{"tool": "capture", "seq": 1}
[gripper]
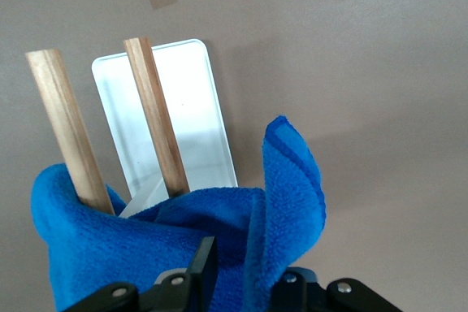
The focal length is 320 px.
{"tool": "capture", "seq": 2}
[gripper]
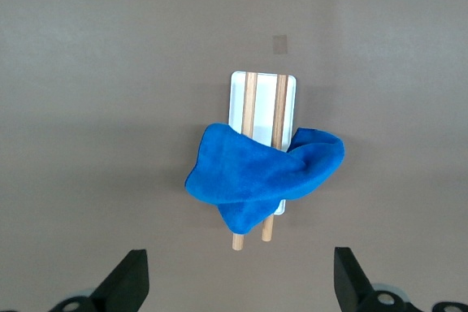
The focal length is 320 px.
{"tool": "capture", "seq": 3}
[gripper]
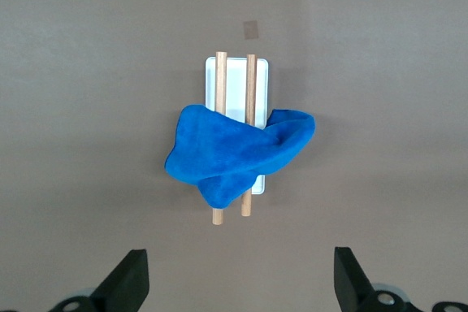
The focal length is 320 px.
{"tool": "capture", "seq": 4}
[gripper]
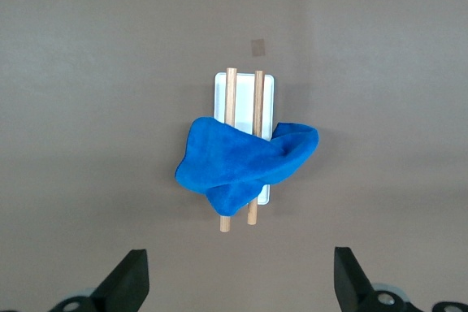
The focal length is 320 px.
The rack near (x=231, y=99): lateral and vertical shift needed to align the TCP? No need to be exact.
Left: 3 cm / up: 9 cm

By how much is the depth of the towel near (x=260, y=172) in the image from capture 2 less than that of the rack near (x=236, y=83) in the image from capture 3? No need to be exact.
7 cm

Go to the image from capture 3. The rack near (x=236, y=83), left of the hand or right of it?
Left

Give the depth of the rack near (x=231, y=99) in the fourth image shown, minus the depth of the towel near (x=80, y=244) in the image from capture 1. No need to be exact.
28 cm

